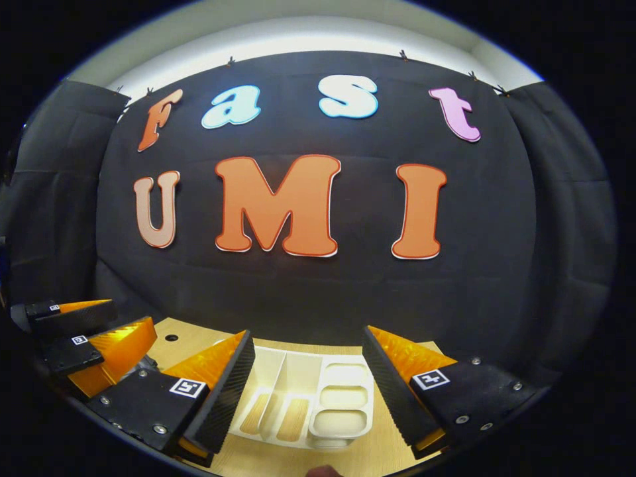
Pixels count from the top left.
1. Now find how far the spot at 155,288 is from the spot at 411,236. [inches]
approximately 38.0 in
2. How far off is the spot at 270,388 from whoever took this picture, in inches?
approximately 15.3 in
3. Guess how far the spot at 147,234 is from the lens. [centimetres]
approximately 62.5 cm
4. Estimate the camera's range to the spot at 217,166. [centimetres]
approximately 55.9 cm
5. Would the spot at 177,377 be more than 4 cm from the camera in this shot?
yes
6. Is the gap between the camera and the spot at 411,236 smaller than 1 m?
yes
